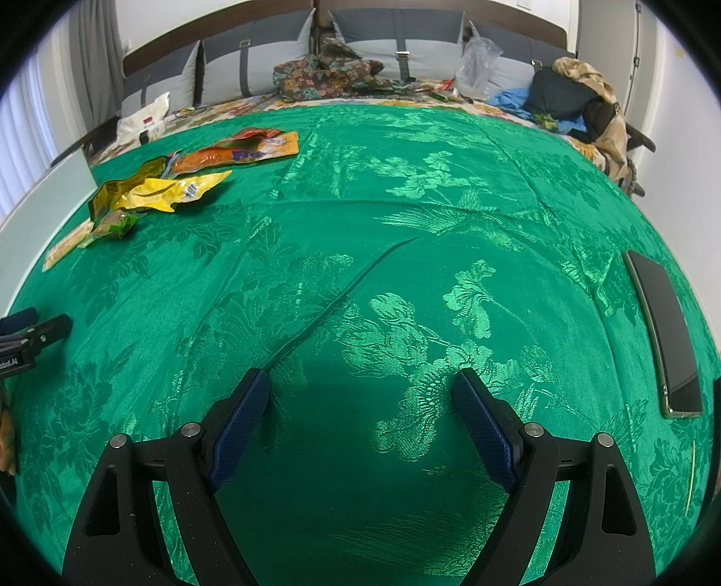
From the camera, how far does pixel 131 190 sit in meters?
0.217

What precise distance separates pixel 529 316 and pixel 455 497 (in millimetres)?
105

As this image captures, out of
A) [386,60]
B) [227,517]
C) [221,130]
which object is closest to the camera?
[227,517]

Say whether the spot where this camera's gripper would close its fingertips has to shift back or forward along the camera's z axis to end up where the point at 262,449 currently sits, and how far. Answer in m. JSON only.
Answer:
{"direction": "back", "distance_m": 0.029}

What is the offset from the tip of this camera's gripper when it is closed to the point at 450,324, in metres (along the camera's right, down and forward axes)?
(0.047, -0.023, 0.007)

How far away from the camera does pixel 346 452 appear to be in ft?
0.330

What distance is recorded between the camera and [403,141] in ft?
0.950

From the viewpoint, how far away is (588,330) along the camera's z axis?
5.03 inches

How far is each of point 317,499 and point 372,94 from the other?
0.999 metres

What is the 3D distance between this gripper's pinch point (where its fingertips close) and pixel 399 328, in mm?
30

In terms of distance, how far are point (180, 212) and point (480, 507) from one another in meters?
0.305

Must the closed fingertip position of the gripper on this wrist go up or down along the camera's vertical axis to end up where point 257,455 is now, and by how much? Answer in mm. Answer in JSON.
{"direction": "down", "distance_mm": 30}

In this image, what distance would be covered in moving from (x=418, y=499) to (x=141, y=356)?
16.2cm

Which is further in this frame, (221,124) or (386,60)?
(386,60)

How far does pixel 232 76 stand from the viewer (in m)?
0.863

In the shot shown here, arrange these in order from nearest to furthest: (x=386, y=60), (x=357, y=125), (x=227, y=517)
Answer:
(x=227, y=517)
(x=357, y=125)
(x=386, y=60)

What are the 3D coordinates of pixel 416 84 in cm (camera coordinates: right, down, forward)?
(21.7, -78.4, 78.0)

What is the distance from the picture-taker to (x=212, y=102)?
37.45 inches

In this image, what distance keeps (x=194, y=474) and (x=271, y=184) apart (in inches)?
9.27

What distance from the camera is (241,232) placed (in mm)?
188

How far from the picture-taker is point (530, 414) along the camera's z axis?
4.08 inches

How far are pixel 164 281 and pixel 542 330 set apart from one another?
0.799ft

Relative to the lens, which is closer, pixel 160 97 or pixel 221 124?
pixel 221 124

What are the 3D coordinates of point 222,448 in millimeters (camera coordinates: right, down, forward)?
(-39, 44, 65)

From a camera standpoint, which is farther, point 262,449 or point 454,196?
point 454,196

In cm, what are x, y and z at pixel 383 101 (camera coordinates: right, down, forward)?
(8.1, -61.6, 71.0)

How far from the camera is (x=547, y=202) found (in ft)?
0.703
